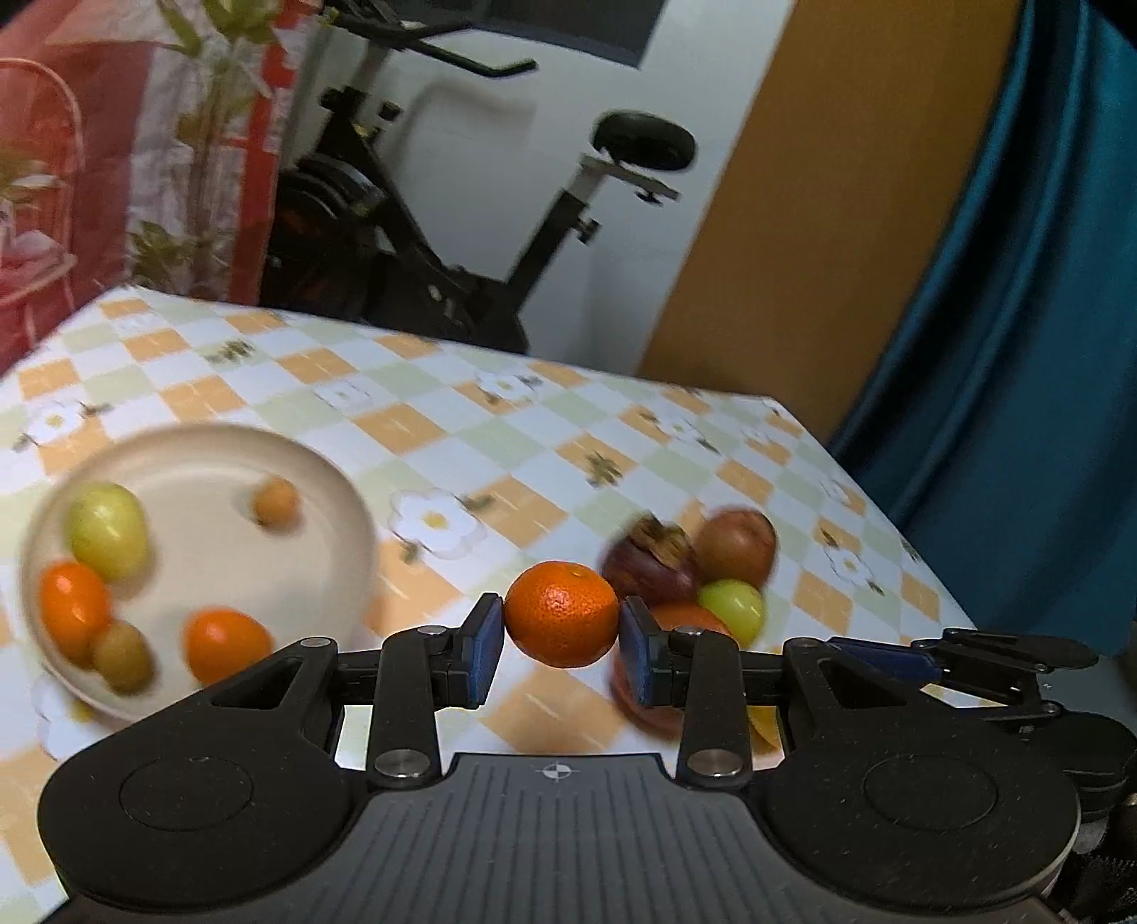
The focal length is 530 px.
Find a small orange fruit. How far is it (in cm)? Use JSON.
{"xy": [562, 610], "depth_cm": 14.6}
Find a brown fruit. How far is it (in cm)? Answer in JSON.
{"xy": [649, 563], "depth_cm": 27.3}
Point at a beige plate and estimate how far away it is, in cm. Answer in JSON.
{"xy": [305, 582], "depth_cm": 24.1}
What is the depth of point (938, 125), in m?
0.448
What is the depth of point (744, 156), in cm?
56.2
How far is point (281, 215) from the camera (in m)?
1.021
